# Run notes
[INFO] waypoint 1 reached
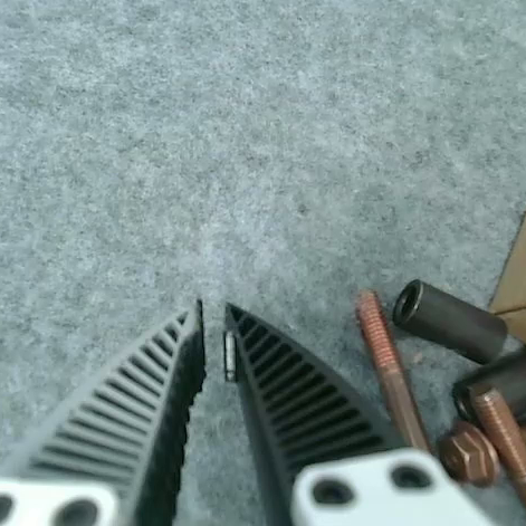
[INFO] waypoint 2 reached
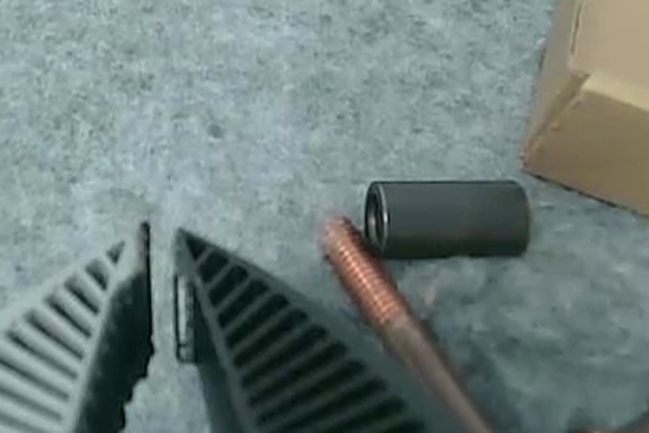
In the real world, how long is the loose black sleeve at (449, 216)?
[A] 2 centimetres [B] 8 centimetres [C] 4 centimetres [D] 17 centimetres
C
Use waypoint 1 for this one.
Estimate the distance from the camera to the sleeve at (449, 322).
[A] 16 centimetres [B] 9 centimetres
A
